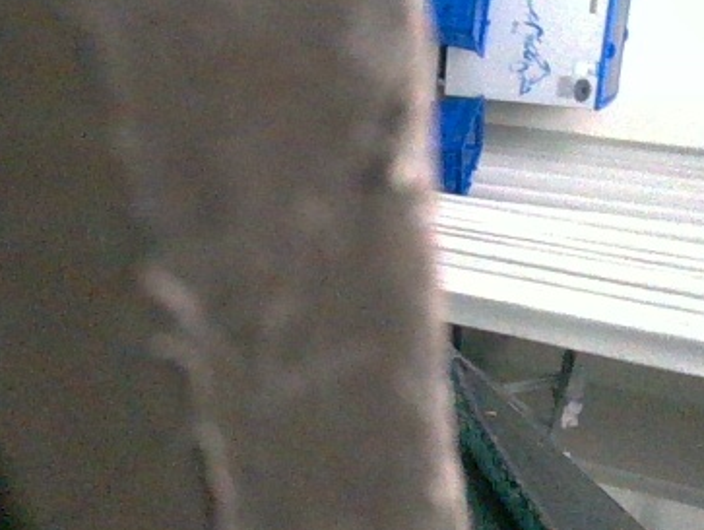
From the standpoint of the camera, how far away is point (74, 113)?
58 mm

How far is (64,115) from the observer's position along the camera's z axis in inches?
2.29

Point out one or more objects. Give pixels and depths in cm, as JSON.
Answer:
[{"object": "blurred brown handle", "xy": [74, 189], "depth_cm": 6.0}]

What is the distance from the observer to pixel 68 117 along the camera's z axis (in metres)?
0.06

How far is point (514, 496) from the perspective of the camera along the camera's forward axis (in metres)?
0.07

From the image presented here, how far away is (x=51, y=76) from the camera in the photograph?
57 mm
